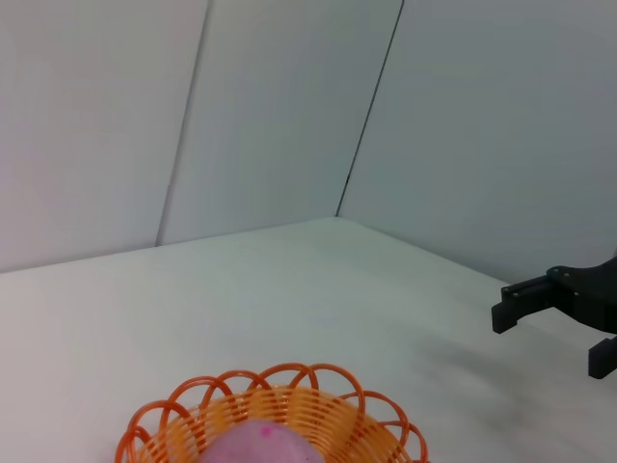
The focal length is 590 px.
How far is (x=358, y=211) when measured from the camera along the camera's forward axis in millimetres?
920

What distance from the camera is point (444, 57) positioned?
0.829 metres

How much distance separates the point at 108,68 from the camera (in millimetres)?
466

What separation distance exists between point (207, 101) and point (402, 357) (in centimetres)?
30.3

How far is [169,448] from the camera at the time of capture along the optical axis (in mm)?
285

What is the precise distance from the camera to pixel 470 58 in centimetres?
81.3

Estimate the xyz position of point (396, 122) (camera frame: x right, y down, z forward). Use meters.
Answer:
(0.140, -0.165, 0.873)

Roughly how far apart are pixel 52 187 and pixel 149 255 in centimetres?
12.6

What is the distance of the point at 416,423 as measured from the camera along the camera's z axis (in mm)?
412

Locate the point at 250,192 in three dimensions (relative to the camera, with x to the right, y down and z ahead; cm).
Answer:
(-6.2, -5.0, 69.7)

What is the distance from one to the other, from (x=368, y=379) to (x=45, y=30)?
1.129 feet

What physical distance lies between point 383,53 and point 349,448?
2.114ft

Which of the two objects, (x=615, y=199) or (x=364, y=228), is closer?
(x=615, y=199)

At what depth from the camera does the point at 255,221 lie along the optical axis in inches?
28.81

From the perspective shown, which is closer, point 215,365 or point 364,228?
point 215,365

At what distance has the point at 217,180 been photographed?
2.081 ft

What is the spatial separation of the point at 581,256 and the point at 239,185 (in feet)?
1.515

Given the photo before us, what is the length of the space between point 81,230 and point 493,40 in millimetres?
591

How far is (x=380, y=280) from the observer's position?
68.4 cm

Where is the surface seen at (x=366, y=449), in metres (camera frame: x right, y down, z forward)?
(0.037, 0.123, 0.338)

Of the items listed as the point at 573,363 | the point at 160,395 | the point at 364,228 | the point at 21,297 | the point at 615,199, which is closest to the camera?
the point at 160,395

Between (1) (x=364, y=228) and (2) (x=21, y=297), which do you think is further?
(1) (x=364, y=228)

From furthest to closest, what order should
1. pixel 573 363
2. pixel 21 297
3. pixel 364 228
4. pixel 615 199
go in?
pixel 364 228, pixel 615 199, pixel 573 363, pixel 21 297
